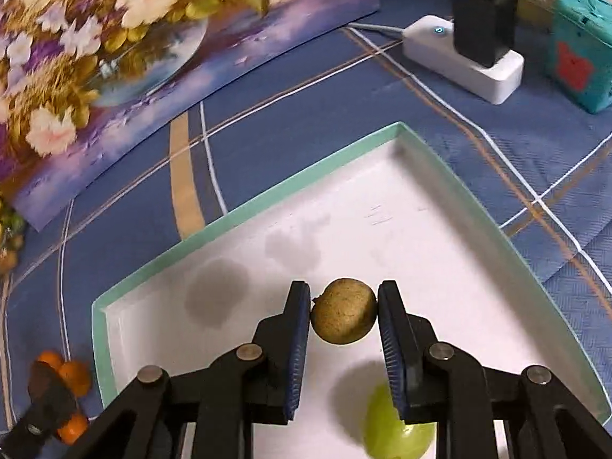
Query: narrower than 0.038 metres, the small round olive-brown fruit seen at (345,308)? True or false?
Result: True.
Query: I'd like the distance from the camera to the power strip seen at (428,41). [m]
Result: 0.270 metres.
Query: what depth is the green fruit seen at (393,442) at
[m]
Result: 0.121 metres.
